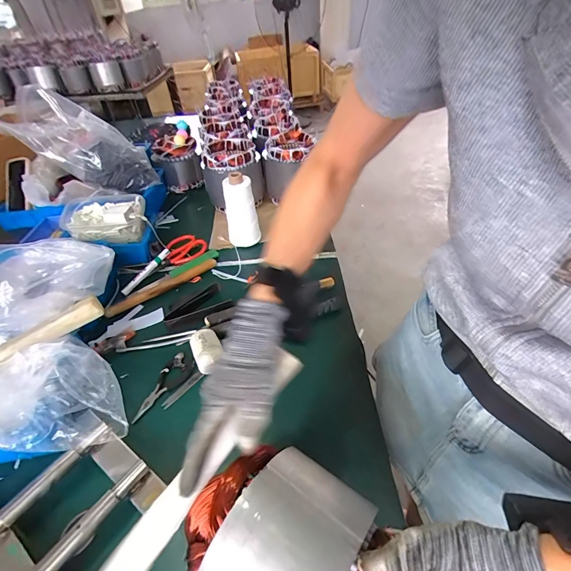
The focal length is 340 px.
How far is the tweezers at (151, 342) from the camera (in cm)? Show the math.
Edges: (115, 351), (192, 335)
Physical size across the view: about 14.8 cm
Apparent size = sqrt((192 - 115)^2 + (351 - 335)^2) = 79 px
Distance = focal length * physical size / apparent size = 340 * 14.8 / 79 = 63.7 cm
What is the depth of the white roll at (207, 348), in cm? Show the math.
Edges: (195, 332), (211, 371)
Physical size across the view: about 7.2 cm
Apparent size = sqrt((211 - 195)^2 + (371 - 332)^2) = 42 px
Distance = focal length * physical size / apparent size = 340 * 7.2 / 42 = 58.3 cm
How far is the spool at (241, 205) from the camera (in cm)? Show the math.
Edges: (236, 171), (246, 247)
Physical size across the view: about 18.0 cm
Apparent size = sqrt((246 - 236)^2 + (247 - 171)^2) = 77 px
Distance = focal length * physical size / apparent size = 340 * 18.0 / 77 = 79.5 cm
